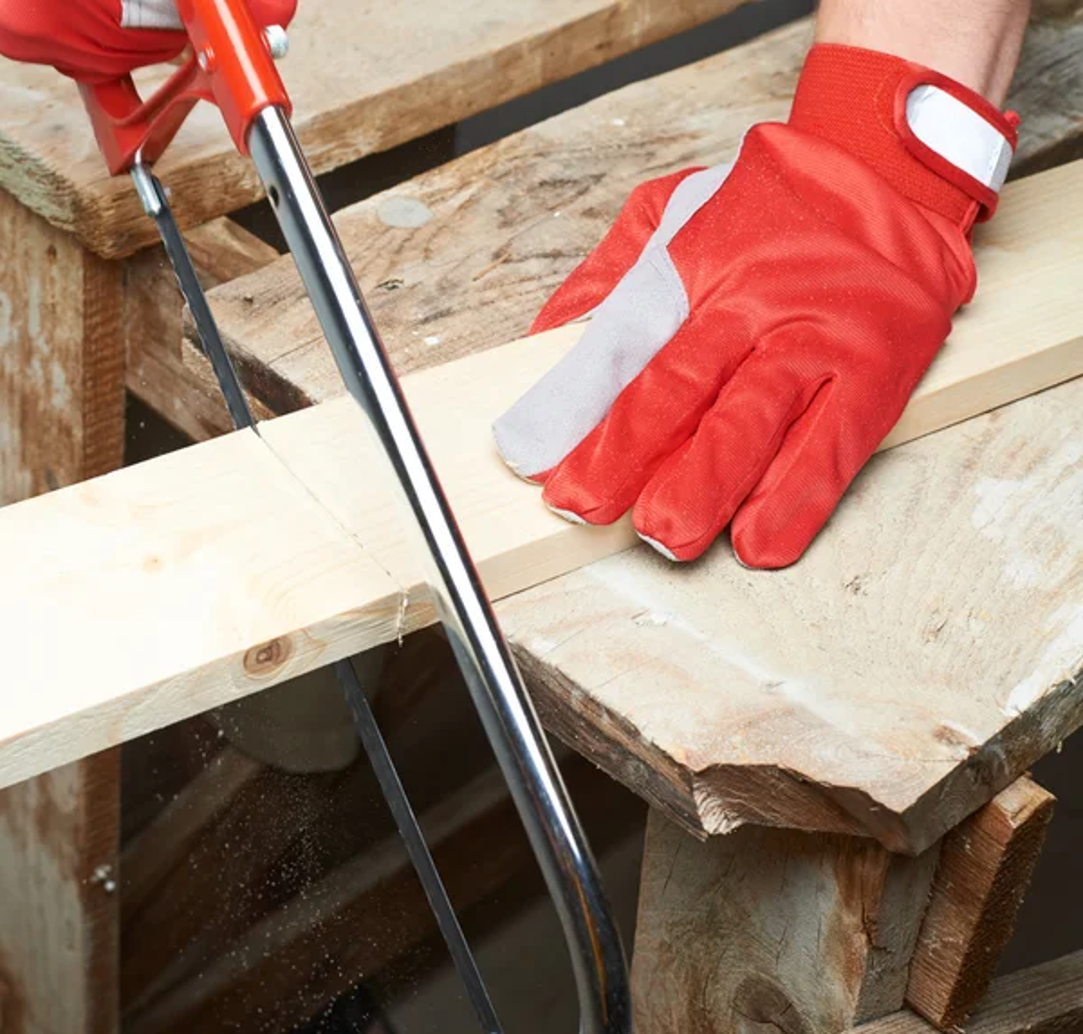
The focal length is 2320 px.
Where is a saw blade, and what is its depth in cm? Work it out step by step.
Pixel: (194, 295)
Endpoints: (139, 165), (257, 432)
Apparent size = √((257 − 139)² + (432 − 165)²) = 292 px
Physical size ≈ 11.8 cm
Depth = focal length × physical size / apparent size = 2320 × 11.8 / 292 = 93.8 cm
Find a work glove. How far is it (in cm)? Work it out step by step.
Pixel: (766, 316)
Endpoints: (585, 522), (964, 89)
Apparent size = √((964 − 585)² + (522 − 89)²) = 575 px
Physical size ≈ 21.8 cm
Depth = focal length × physical size / apparent size = 2320 × 21.8 / 575 = 88.0 cm
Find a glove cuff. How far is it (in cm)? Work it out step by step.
Pixel: (908, 129)
Endpoints: (804, 69), (1002, 181)
Apparent size = √((1002 − 804)² + (181 − 69)²) = 227 px
Physical size ≈ 9.2 cm
Depth = focal length × physical size / apparent size = 2320 × 9.2 / 227 = 94.0 cm
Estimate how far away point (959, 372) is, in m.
0.914
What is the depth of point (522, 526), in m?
0.845
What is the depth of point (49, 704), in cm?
77.3
